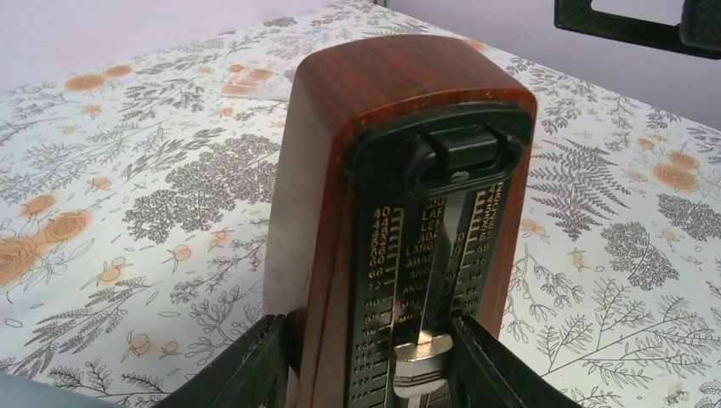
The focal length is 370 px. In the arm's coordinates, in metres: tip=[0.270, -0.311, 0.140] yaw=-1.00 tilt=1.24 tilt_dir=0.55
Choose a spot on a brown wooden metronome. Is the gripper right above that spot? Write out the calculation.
Brown wooden metronome: pixel (409, 135)
Going straight down, the gripper lands at: (369, 336)
Error right in the picture ≈ 0.002 m
Error up in the picture ≈ 0.002 m
Picture right, in the arm's axes = (cos(yaw), sin(yaw)) = (cos(-1.00), sin(-1.00)) = (0.540, -0.841)
Picture up, in the arm's axes = (-sin(yaw), cos(yaw)) = (0.841, 0.540)
Move = error right × picture right + error up × picture up = 0.002 × (0.540, -0.841) + 0.002 × (0.841, 0.540) = (0.003, -0.001) m
Target = tip + move = (0.270, -0.311) + (0.003, -0.001) = (0.273, -0.312) m
Length of the move = √(0.003² + (-0.001)²) = 0.003 m
Lined up (within 0.02 m)? 0.003 < 0.02, so yes
